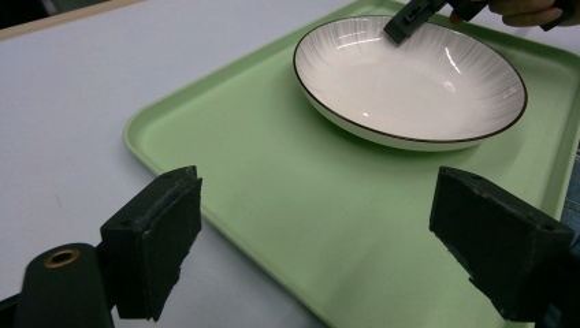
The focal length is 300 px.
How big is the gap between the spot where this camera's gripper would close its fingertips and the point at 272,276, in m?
0.07

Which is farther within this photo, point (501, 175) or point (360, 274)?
point (501, 175)

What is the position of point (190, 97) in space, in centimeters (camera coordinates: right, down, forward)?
(-8.5, -5.7, 25.3)

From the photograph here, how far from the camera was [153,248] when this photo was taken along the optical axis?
66mm

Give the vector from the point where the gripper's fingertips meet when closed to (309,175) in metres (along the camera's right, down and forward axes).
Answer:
(0.004, 0.001, 0.097)

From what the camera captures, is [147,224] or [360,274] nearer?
[147,224]

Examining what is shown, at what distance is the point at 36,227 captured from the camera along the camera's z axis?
0.18 meters

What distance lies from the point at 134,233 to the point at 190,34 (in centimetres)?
33.5

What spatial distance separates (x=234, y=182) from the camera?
0.20m

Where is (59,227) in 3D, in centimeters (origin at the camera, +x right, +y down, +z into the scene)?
(-13.8, 3.8, 17.6)

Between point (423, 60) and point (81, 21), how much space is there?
1.291 feet

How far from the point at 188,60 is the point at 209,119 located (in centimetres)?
10.0

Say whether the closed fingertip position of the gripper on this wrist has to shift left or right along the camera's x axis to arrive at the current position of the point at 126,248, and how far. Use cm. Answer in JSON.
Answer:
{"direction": "left", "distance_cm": 4.4}

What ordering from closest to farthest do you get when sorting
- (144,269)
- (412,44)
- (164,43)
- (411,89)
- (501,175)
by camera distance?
(144,269), (501,175), (411,89), (412,44), (164,43)

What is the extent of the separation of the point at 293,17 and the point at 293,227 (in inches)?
11.98

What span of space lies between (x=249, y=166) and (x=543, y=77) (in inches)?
12.53

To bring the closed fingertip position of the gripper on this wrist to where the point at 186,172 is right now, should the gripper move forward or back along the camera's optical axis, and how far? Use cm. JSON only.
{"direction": "back", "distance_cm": 2.7}

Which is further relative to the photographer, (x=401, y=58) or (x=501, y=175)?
(x=401, y=58)

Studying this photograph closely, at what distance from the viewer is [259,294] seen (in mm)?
158

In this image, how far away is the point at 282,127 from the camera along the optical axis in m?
0.24

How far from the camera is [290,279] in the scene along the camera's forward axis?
0.535ft

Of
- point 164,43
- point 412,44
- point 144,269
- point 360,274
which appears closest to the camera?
point 144,269

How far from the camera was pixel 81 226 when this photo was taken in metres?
0.18

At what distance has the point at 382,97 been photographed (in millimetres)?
270

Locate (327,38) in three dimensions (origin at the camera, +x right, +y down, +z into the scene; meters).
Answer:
(0.037, -0.123, 0.291)

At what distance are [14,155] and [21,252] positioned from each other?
87mm

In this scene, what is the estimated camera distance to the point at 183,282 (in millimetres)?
161
